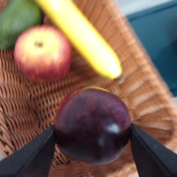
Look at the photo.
The camera is separated from the red-yellow apple at <43, 51> by 19.2 centimetres.
The camera is separated from the green fruit at <15, 20> by 21.9 centimetres.
The camera is separated from the banana at <83, 41> by 22.7 centimetres.
